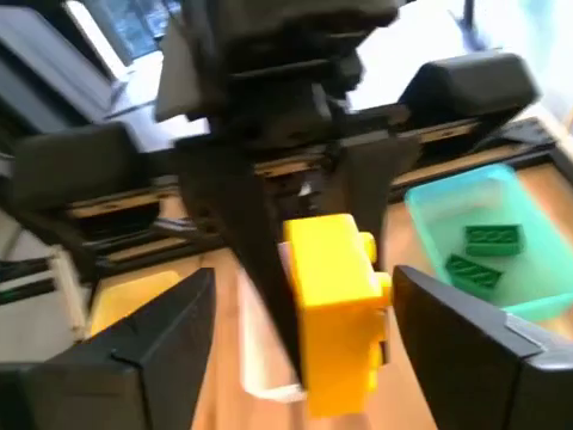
<question>In a mirrored, selfie-style preview of this shot, which way from the green block at (493, 240) is the yellow block at (342, 290): left or right?</question>
<answer>right</answer>
<question>Should I tell a person facing the camera to turn to their left from the yellow block at (342, 290) to find the green block at (493, 240)?</question>
<answer>yes</answer>
<question>A helper must lay a rope straight from the camera to one object. Which requires the longest rope, the green block at (493, 240) or the yellow block at (342, 290)?</question>
<answer>the green block</answer>
<question>If pixel size alone were used to judge real size, would that method overestimate or underestimate the green block at (493, 240) relative to the yellow block at (342, 290)?</question>
<answer>underestimate</answer>
